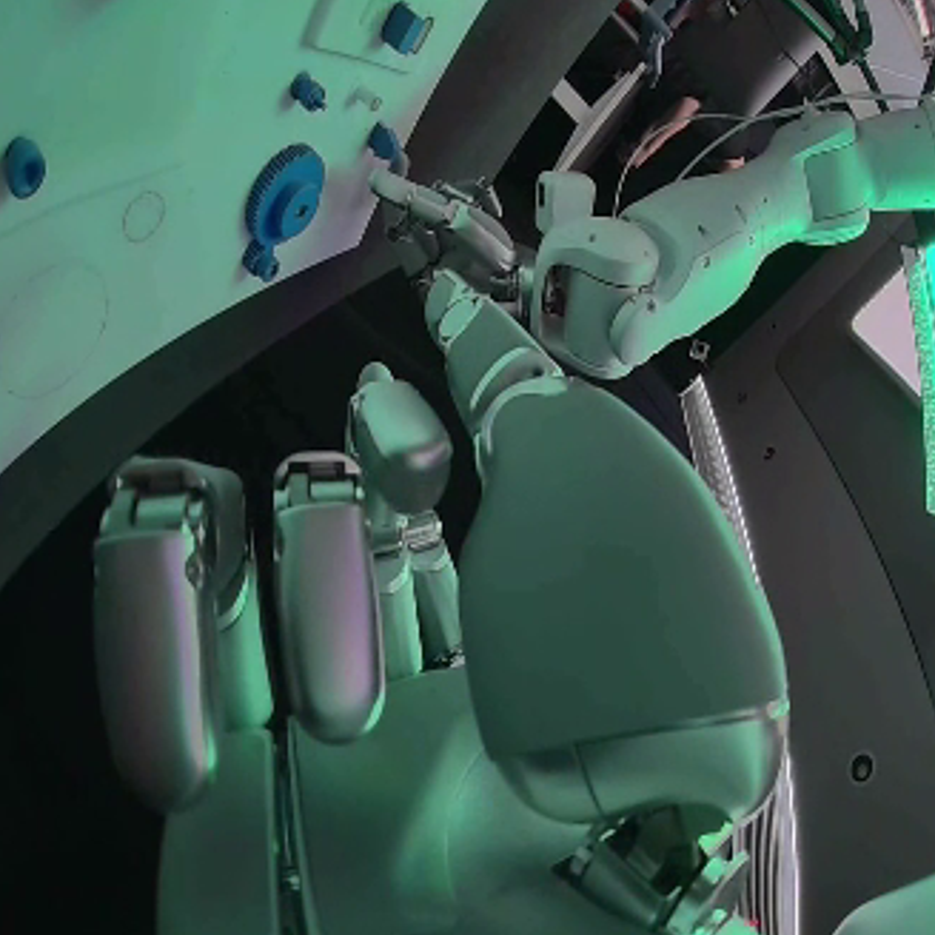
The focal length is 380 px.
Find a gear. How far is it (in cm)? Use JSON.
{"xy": [286, 200], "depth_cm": 20.1}
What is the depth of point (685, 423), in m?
2.353
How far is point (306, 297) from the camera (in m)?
0.364
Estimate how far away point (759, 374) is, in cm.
199.2
